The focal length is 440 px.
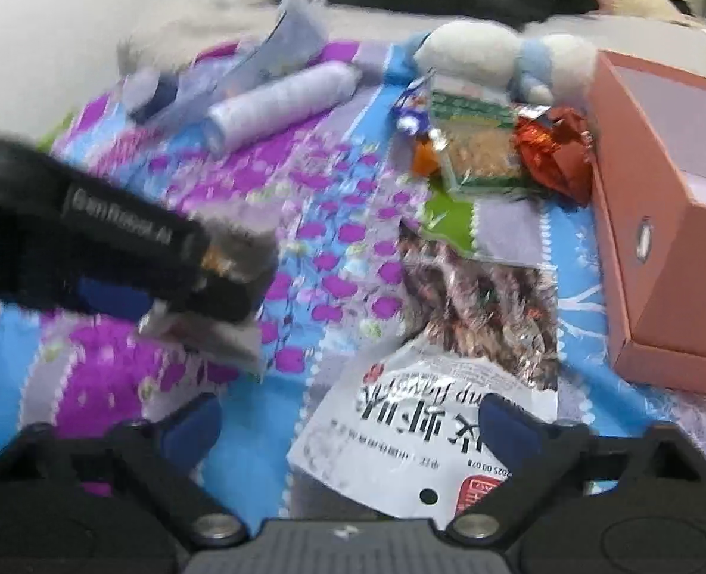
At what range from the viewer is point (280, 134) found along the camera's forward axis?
489 millimetres

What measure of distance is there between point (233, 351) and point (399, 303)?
11.7 centimetres

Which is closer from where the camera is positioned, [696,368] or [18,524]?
[18,524]

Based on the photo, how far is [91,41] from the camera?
111.1 centimetres

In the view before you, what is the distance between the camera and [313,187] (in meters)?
0.395

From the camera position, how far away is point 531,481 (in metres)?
0.067

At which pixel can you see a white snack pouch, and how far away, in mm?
(401,431), 196 mm

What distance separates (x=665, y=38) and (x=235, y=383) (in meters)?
0.965

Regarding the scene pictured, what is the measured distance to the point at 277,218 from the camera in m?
0.357

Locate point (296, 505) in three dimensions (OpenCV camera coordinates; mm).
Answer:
(-26, 101, 188)

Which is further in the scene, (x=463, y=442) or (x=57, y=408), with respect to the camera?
(x=57, y=408)

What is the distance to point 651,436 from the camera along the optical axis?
75 millimetres

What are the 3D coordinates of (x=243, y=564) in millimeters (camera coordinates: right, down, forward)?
(-14, 35, 47)

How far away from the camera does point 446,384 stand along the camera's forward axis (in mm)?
214

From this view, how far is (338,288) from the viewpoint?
0.287 metres

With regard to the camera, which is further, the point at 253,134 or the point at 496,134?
the point at 253,134

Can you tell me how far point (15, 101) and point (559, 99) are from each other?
4.303ft

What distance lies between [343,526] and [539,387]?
0.197 m
